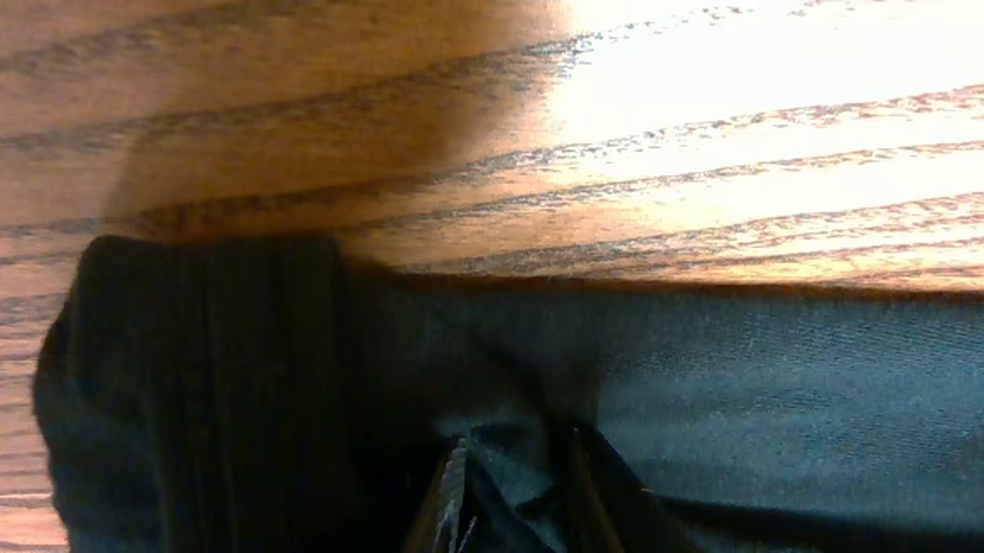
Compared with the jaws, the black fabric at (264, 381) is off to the left.
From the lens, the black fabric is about eight centimetres away.
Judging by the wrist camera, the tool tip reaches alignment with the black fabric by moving up.
